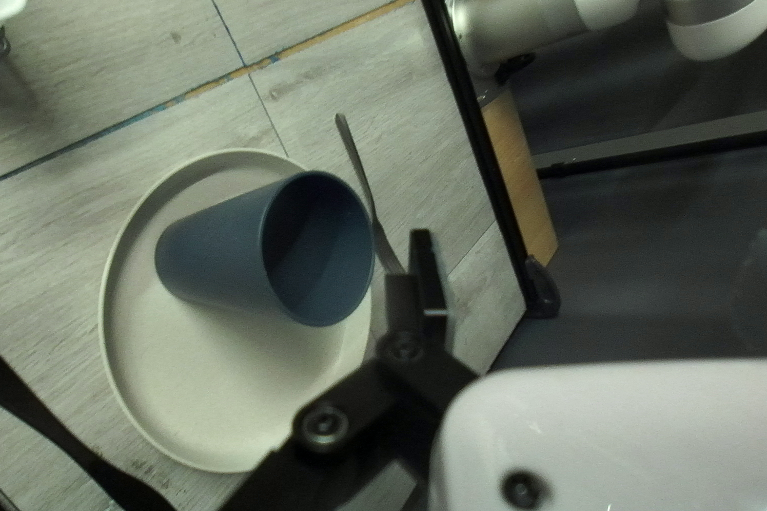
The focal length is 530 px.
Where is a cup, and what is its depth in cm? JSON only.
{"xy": [260, 261], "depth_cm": 27.2}
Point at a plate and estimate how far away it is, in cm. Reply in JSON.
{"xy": [217, 371], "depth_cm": 41.3}
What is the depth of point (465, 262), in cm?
68.1
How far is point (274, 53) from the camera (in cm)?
47.3
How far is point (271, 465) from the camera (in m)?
0.095
